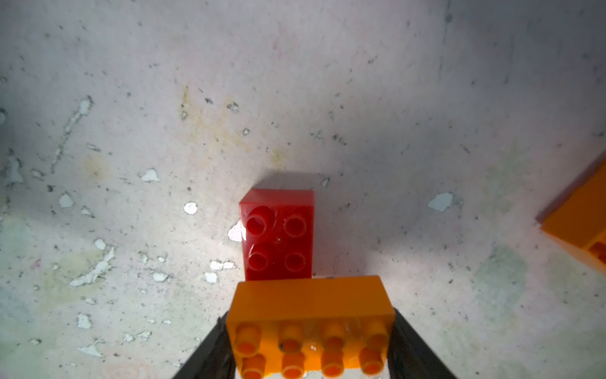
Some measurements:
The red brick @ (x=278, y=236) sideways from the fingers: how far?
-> 12 millimetres left
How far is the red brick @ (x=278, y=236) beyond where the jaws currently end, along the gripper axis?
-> 10 millimetres
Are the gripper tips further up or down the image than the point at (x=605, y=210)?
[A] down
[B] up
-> A
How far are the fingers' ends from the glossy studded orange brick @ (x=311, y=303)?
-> 17 millimetres
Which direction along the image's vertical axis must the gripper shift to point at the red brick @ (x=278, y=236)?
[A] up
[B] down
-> A
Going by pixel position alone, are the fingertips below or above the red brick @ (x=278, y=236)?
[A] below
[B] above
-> A
